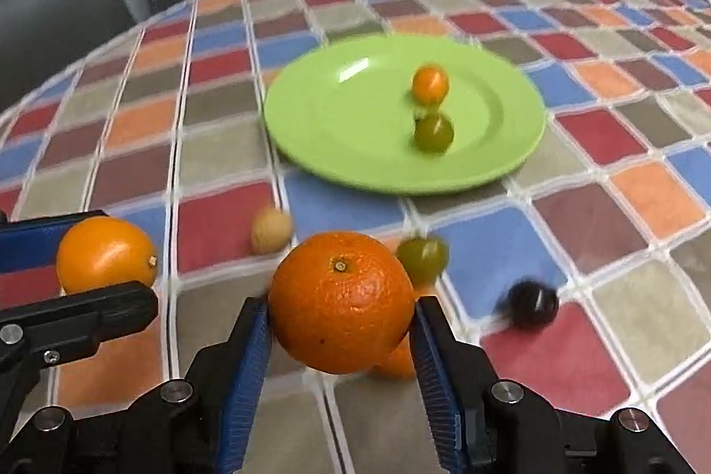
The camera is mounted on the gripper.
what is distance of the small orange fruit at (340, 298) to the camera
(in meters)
about 0.104 m
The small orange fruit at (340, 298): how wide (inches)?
about 1.5 in
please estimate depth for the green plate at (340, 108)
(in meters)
about 0.354 m
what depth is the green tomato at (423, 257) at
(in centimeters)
about 22.2 cm
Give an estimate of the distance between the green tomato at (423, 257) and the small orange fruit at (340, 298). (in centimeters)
about 12.6 cm
